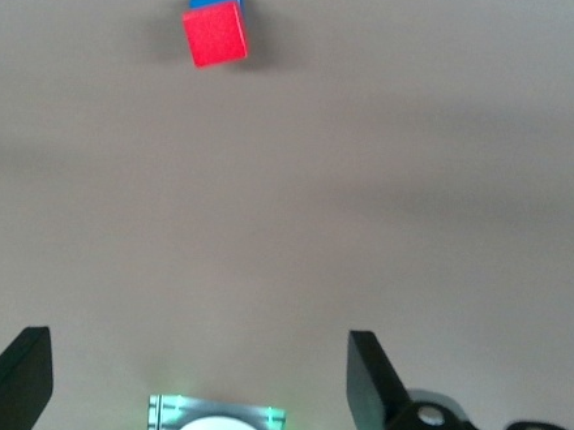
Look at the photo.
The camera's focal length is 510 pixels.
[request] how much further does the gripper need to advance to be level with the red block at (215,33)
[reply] approx. 29.6 cm
